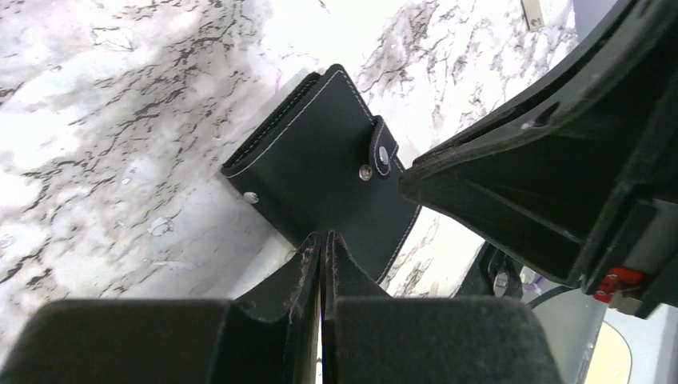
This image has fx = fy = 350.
Q1. Q: distance between the spot at (93,303) and the spot at (575,140)? Give it in cm. A rough figure will do. Format: JSON
A1. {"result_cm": 12}

Q2. Q: distance between the spot at (408,44) and the spot at (360,71)? Give it in cm. A rough figure will do. Format: JSON
A2. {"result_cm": 5}

Q3. Q: distance between the spot at (58,62) and the spot at (639,114)? Give it in cm. A rough figure will do. Format: JSON
A3. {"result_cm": 17}

Q4. Check if the spot at (360,71) is closer to camera than the spot at (58,62). Format: JSON
A4. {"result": false}

Q5. Range to the spot at (575,140)? Give it in cm. A rough figure will do. Format: JSON
A5. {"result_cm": 10}

Q6. Determine whether the spot at (93,303) or the spot at (408,44) is closer to the camera. Format: JSON
A6. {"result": "spot at (93,303)"}

